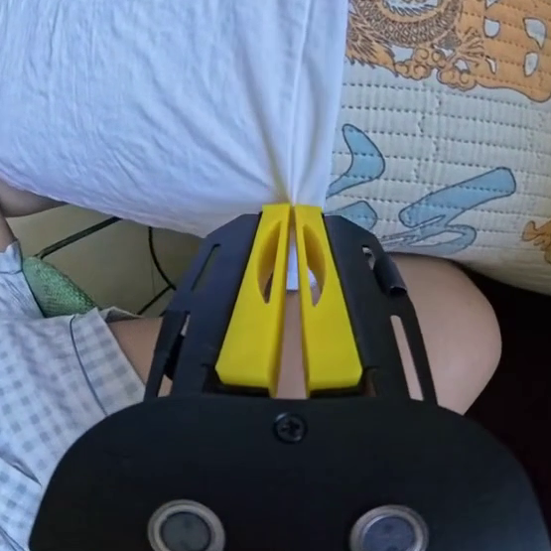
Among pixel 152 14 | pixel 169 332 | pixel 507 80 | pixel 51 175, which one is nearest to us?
pixel 169 332

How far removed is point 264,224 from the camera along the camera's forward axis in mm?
105

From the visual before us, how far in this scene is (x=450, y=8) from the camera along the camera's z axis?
92 mm

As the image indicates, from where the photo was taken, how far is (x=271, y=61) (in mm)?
133

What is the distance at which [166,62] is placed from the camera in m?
0.15

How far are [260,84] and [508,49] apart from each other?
16.3 centimetres

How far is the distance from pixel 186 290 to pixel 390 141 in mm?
137

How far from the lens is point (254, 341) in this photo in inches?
2.83

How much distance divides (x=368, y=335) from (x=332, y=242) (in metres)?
0.04

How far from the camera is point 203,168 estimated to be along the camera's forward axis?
17.5 centimetres

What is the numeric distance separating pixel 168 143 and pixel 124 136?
4.6cm

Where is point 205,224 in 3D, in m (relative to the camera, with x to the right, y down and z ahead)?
(-0.055, -0.038, 0.210)

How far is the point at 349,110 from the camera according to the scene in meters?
0.14

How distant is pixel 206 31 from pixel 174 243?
0.80 m

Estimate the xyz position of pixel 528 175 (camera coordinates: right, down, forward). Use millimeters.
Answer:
(163, -54, 125)

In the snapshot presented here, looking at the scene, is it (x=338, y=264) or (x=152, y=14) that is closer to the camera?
(x=338, y=264)

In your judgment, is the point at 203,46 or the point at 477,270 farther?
the point at 477,270

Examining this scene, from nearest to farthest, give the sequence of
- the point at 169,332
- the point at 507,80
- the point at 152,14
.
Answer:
1. the point at 169,332
2. the point at 507,80
3. the point at 152,14

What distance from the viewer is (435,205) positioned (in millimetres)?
153

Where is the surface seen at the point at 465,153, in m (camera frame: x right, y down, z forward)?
(0.114, -0.068, 0.131)

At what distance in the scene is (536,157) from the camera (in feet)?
0.39

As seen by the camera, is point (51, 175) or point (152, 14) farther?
point (51, 175)

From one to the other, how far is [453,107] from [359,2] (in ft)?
0.28
